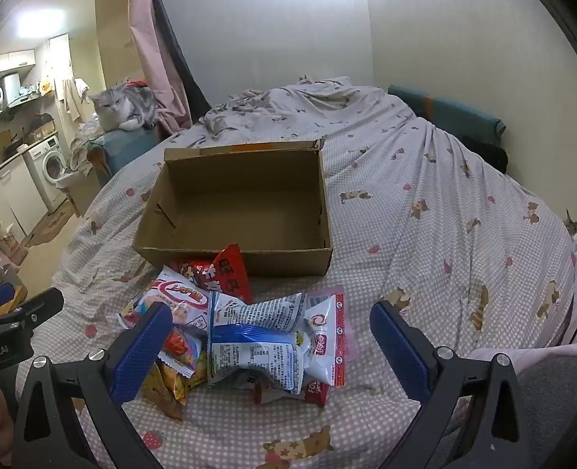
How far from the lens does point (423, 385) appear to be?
58 mm

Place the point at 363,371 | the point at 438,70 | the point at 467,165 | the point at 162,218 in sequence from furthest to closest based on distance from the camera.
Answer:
the point at 438,70
the point at 467,165
the point at 162,218
the point at 363,371

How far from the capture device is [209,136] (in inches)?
41.16

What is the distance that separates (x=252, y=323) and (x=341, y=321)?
9.1 cm

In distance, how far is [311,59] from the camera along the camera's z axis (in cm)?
140.7

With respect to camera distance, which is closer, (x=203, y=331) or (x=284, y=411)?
(x=284, y=411)

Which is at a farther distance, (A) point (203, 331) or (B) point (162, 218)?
(B) point (162, 218)

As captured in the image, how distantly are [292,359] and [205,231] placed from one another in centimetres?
29.9

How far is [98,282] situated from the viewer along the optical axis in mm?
340

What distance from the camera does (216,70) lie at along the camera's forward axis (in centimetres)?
133.5

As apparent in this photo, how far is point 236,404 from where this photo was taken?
205 millimetres

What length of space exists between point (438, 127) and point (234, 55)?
1.385 metres

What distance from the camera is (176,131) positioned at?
3.301 feet

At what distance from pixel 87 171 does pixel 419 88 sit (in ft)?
5.867

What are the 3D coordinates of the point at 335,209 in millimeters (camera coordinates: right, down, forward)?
(96, -51, 479)

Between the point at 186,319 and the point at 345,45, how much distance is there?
6.514ft

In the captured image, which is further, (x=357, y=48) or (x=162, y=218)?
(x=357, y=48)

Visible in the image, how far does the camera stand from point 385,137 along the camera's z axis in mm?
721

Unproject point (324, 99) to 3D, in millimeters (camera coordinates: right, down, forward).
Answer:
(221, -775, 1214)

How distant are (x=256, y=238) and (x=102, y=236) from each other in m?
0.381

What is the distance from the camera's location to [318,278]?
344 mm

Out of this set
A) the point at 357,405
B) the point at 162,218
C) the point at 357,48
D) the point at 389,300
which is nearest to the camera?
the point at 357,405

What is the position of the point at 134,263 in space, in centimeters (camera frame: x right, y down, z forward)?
(-29.0, 5.5, 38.4)
